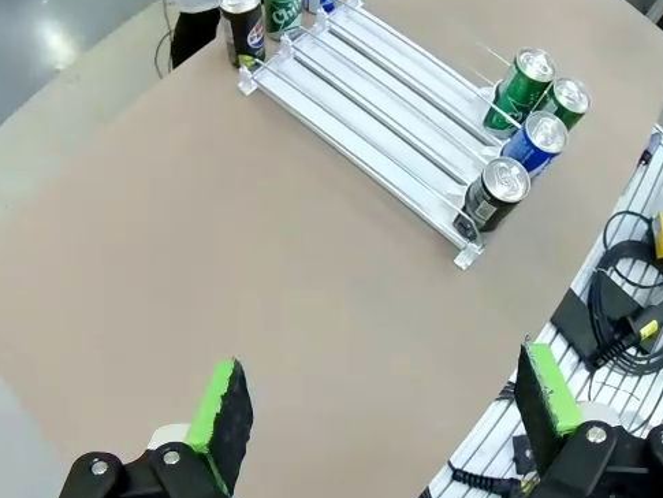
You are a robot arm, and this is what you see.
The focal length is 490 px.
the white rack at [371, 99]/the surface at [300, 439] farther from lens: The white rack at [371, 99].
